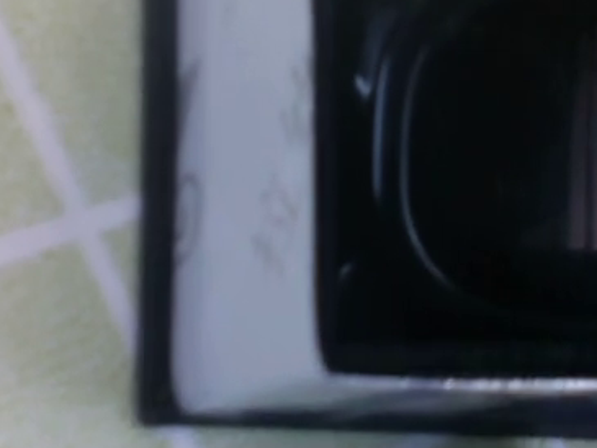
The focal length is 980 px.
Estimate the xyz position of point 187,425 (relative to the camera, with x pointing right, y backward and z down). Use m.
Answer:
(-0.013, -0.113, 0.023)

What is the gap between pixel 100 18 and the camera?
0.402 feet

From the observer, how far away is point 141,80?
4.83 inches

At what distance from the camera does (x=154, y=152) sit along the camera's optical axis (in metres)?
0.121

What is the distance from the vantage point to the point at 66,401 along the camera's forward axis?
0.109 metres

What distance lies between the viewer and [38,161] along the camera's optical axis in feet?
0.376

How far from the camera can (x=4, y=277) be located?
109 mm

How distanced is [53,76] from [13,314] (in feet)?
0.095

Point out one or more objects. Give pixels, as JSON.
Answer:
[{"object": "glasses", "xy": [589, 154]}]

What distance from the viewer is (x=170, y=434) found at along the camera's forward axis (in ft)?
0.369

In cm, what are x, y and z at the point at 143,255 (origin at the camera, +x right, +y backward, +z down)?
(-1.8, -11.7, 0.4)

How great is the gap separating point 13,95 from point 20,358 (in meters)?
0.030

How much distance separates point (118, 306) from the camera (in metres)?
0.114

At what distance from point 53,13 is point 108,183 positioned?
2.1cm
